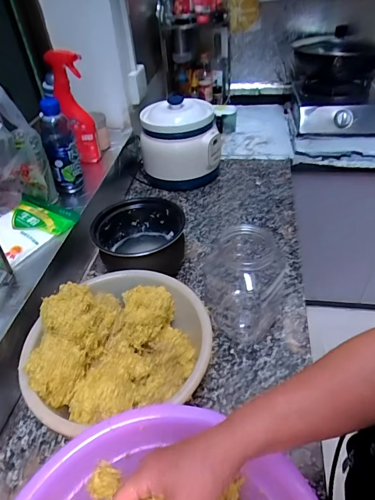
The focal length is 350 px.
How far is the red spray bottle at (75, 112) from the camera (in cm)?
87.7
